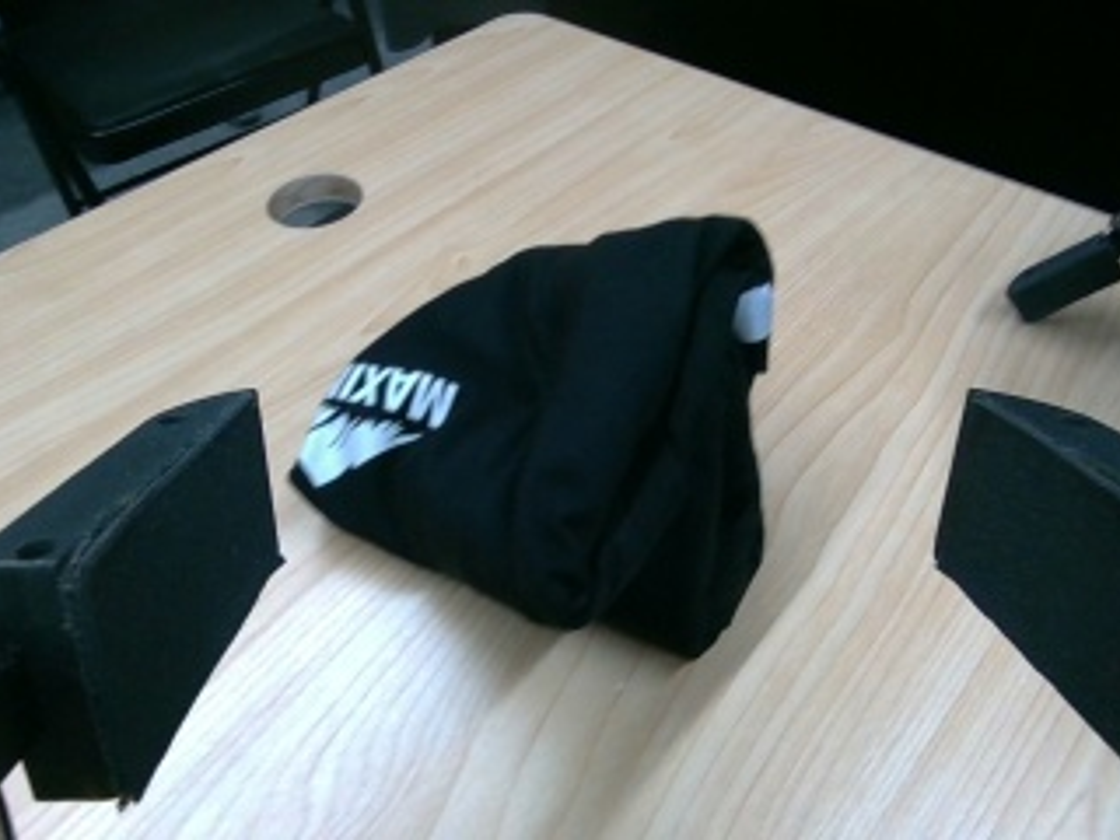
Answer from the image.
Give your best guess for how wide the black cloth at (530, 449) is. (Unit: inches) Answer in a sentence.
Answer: Measured across, the black cloth at (530, 449) comes to 5.4 inches.
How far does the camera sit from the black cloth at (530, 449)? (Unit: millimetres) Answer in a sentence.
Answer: The estimated depth of the black cloth at (530, 449) from the camera is 196 millimetres.
